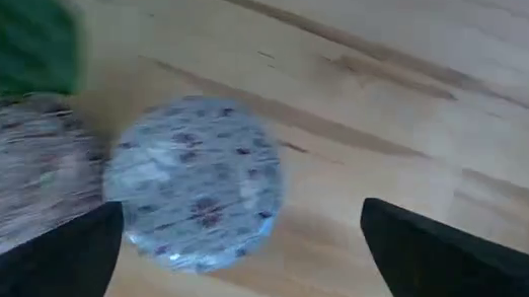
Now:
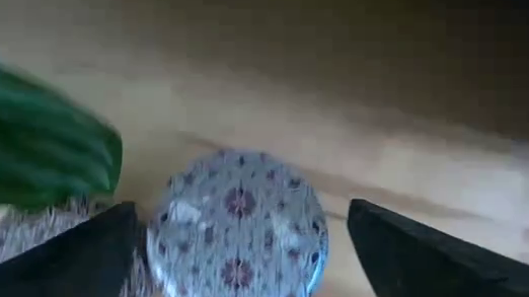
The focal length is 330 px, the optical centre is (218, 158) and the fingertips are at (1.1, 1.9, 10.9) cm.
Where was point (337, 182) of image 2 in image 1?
[300, 115]
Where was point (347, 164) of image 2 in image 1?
[310, 101]
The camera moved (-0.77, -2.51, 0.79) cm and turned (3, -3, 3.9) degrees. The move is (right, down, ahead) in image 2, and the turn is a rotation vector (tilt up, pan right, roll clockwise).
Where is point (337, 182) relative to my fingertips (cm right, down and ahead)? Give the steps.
Match in image 1: (300, 115)
Lens distortion: small
With the camera's turn undone = (300, 115) rotated by (-3, 3, -3.9) degrees = (315, 126)
Disparity in y = 126 - 182 = -56 px
Pixels from centre = 126 - 158 = -32 px
Depth = (focal length * move down - pixels from centre * move ahead) / disparity = (330 * (-2.51) - (-32) * 0.79) / (-56) = (-828.3 - (-25.28)) / (-56) = -803.02 / (-56) = 14.3 cm
Right of the camera = (x - centre x) * depth / focal length = (337 - 218) * 14.3 / 330 = 5.2 cm
Down from the camera = (y - centre y) * depth / focal length = (182 - 158) * 14.3 / 330 = 1.0 cm
Offset = (right, down, depth) - fingertips = (5.2, 1.0, 14.3) - (1.1, 1.9, 10.9) = (4.1, -0.9, 3.4) cm
If I closed now, would that point be between the fingertips? no
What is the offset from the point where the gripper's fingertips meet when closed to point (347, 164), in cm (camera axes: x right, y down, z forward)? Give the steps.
Match in image 1: (310, 101)
Lens distortion: small
With the camera's turn undone = (310, 101) rotated by (-3, 3, -3.9) degrees = (324, 111)
Disparity in y = 111 - 164 = -53 px
Pixels from centre = 111 - 158 = -47 px
Depth = (focal length * move down - pixels from centre * move ahead) / disparity = (330 * (-2.51) - (-47) * 0.79) / (-53) = (-828.3 - (-37.13)) / (-53) = -791.17 / (-53) = 14.9 cm
Right of the camera = (x - centre x) * depth / focal length = (347 - 218) * 14.9 / 330 = 5.8 cm
Down from the camera = (y - centre y) * depth / focal length = (164 - 158) * 14.9 / 330 = 0.3 cm
Offset = (right, down, depth) - fingertips = (5.8, 0.3, 14.9) - (1.1, 1.9, 10.9) = (4.7, -1.6, 4.0) cm
If I closed now, would that point be between the fingertips? no
